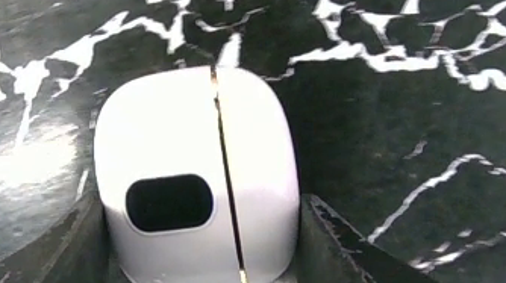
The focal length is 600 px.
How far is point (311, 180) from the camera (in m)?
0.155
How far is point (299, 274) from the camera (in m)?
0.134
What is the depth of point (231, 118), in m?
0.125
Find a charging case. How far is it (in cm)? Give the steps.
Position in the image: (199, 183)
Endpoints: (100, 195), (293, 170)
Size in the image = sqrt((293 - 100)^2 + (195 - 170)^2) = 195 px
Real size ≈ 4.2 cm
Distance from the camera = focal length * real size / size in the image = 600 * 4.2 / 195 = 12.9 cm
